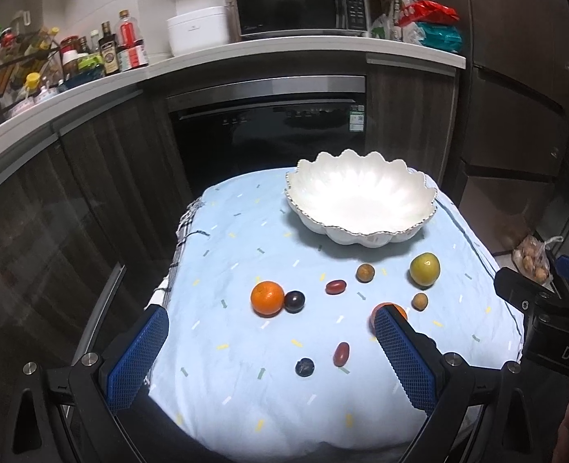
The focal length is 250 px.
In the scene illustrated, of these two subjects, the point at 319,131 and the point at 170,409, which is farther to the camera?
the point at 319,131

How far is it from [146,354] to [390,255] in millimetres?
380

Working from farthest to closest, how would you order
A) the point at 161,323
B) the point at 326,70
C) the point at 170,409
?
the point at 326,70 → the point at 170,409 → the point at 161,323

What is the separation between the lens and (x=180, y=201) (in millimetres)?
834

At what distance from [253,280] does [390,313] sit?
0.290 metres

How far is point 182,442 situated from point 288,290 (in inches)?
9.75

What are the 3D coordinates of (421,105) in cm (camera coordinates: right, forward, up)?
(42.6, 62.4, 38.6)

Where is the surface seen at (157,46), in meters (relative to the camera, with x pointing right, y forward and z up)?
(-0.449, 0.647, 0.674)

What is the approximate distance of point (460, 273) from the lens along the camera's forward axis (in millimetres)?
333

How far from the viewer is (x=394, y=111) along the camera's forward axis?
650 mm

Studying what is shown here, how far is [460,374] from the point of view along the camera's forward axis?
0.180ft

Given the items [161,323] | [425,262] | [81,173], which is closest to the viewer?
[161,323]

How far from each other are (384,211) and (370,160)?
136 mm

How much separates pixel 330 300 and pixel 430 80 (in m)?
0.707

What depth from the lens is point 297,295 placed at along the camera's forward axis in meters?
0.319

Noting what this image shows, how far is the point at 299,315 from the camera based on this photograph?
0.319 metres

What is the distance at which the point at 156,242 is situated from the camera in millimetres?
659

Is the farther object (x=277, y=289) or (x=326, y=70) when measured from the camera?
(x=326, y=70)

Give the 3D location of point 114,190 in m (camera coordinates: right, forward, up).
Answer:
(-0.379, 0.468, 0.092)

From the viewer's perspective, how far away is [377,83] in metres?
0.595

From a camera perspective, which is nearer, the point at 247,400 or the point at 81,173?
the point at 247,400

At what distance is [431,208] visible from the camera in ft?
1.216

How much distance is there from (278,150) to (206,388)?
662 millimetres
